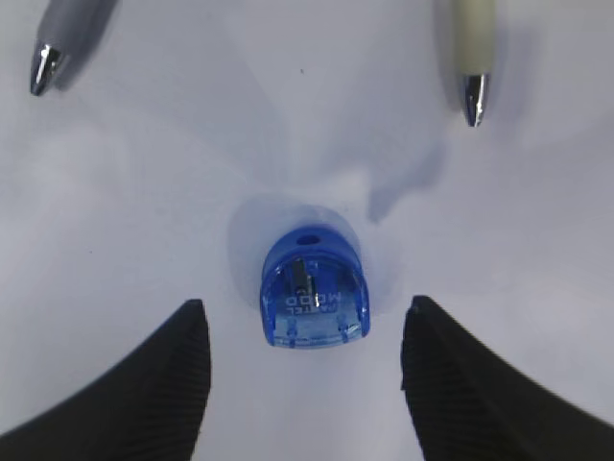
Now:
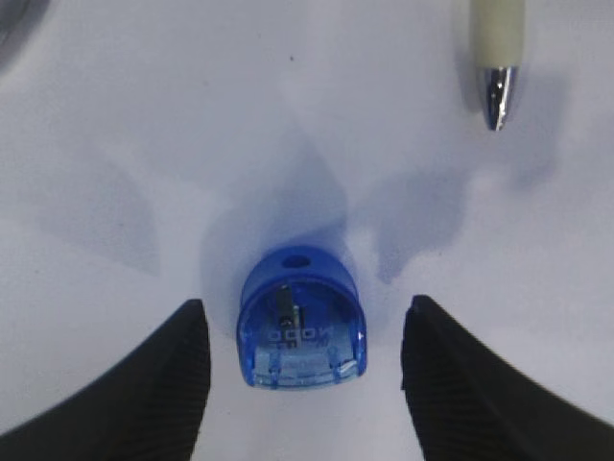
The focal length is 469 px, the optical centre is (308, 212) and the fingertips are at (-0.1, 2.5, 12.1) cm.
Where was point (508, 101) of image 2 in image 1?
[484, 100]
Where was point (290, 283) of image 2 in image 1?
[304, 257]
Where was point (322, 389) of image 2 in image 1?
[333, 347]
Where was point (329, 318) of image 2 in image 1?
[337, 287]
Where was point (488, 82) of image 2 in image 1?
[466, 86]
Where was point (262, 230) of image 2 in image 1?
[278, 216]
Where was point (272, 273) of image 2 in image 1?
[288, 249]
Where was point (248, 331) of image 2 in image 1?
[269, 299]
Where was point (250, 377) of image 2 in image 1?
[272, 338]
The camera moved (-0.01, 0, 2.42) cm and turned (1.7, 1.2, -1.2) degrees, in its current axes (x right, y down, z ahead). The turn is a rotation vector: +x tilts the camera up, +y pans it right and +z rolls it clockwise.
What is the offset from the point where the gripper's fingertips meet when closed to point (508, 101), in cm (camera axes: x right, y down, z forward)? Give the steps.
Match in image 1: (484, 100)
Lens distortion: small
Corrected for the turn = (484, 100) rotated by (-1.7, -1.2, 1.2) degrees = (474, 119)
Shift in x = 474 - 508 = -34 px
Pixels from centre = 474 - 308 = 166 px
Depth = (focal length * move right - pixels from centre * move ahead) / shift = (469 * (-0.01) - 166 * 2.42) / (-34) = (-4.69 - 401.72) / (-34) = -406.41 / (-34) = 12.0 cm
Right of the camera = (x - centre x) * depth / focal length = (508 - 308) * 12.0 / 469 = 5.1 cm
Down from the camera = (y - centre y) * depth / focal length = (101 - 212) * 12.0 / 469 = -2.8 cm
From the fingertips = (right, down, depth) - fingertips = (5.1, -2.8, 12.0) - (-0.1, 2.5, 12.1) = (5.2, -5.3, -0.1) cm
If I closed now, would that point be between the fingertips? no
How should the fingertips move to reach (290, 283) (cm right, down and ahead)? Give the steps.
Match in image 1: (304, 257)
Lens distortion: small
Corrected for the turn = (304, 257) rotated by (-1.7, -1.2, 1.2) degrees = (293, 271)
Shift in y = 271 - 283 = -12 px
Pixels from centre = 271 - 212 = 59 px
Depth = (focal length * move down - pixels from centre * move ahead) / shift = (469 * 0 - 59 * 2.42) / (-12) = (0 - 142.78) / (-12) = -142.78 / (-12) = 11.9 cm
Right of the camera = (x - centre x) * depth / focal length = (290 - 308) * 11.9 / 469 = -0.5 cm
Down from the camera = (y - centre y) * depth / focal length = (283 - 212) * 11.9 / 469 = 1.8 cm
From the fingertips = (right, down, depth) - fingertips = (-0.5, 1.8, 11.9) - (-0.1, 2.5, 12.1) = (-0.4, -0.7, -0.2) cm
If I closed now, would that point be between the fingertips? yes
